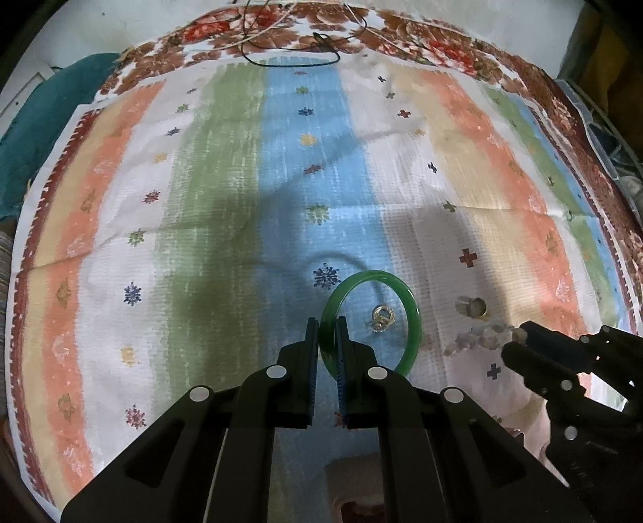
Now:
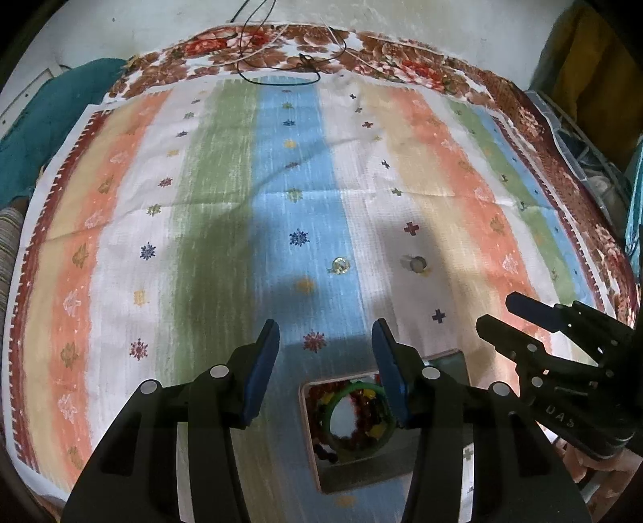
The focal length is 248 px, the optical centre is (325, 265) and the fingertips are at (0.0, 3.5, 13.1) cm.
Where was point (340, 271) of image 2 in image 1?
[382, 325]
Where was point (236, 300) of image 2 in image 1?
[245, 369]
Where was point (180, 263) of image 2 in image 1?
[170, 314]
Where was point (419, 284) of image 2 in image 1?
[476, 335]
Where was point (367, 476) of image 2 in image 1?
out of view
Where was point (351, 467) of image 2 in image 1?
out of view
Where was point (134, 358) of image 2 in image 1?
[132, 426]
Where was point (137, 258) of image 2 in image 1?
[121, 303]
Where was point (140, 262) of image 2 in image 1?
[125, 309]
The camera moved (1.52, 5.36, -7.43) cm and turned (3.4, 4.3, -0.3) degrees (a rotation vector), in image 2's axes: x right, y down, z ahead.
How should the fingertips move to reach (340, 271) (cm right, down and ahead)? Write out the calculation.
In image 1: (382, 325)
Lens distortion: small
Corrected for the turn = (382, 325) rotated by (-3.4, -4.3, 0.3) degrees = (363, 340)
Parallax in y = 340 − 271 = 69 px
Pixels from centre = 340 − 265 = 75 px
Depth = (focal length × move down − pixels from centre × move ahead) / parallax = (248 × 5.36 − 75 × (-7.43)) / 69 = (1329.28 − (-557.25)) / 69 = 1886.53 / 69 = 27.3 cm
Right of the camera = (x − centre x) × depth / focal length = (340 − 325) × 27.3 / 248 = 1.7 cm
Down from the camera = (y − centre y) × depth / focal length = (271 − 265) × 27.3 / 248 = 0.7 cm
From the fingertips = (right, down, depth) − fingertips = (1.7, 0.7, 27.3) − (0.0, 3.5, 13.1) = (1.7, -2.8, 14.2) cm
Between the fingers? no
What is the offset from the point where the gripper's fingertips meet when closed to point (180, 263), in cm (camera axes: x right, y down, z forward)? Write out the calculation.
In image 1: (170, 314)
Lens distortion: too large to triangulate
Estimated depth ≈ 23.9 cm
Right of the camera ≈ -16.0 cm
Down from the camera ≈ -0.3 cm
From the fingertips = (right, down, depth) − fingertips = (-16.0, -0.3, 23.9) − (0.0, 3.5, 13.1) = (-16.0, -3.8, 10.8) cm
Between the fingers? no
